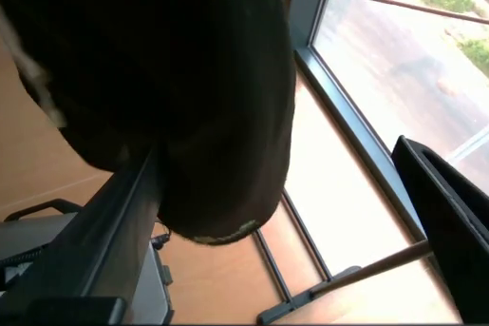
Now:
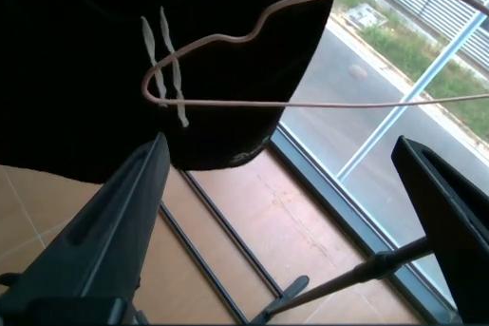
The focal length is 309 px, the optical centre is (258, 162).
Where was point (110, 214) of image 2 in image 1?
on the gripper
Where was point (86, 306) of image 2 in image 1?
on the gripper
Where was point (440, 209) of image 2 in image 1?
on the gripper
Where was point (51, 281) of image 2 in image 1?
on the gripper
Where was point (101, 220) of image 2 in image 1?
on the gripper
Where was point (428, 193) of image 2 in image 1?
on the gripper
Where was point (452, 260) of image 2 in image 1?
on the gripper
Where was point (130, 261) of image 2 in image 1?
on the gripper
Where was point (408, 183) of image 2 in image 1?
on the gripper
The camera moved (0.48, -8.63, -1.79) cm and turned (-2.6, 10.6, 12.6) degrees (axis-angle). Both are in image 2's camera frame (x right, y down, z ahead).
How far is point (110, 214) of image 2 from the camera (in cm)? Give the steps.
Same point in image 1: it moves with the camera, so can't triangulate
Depth: about 10.4 cm
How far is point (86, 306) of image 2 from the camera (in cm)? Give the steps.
Same point in image 1: it moves with the camera, so can't triangulate
Depth: about 8.0 cm
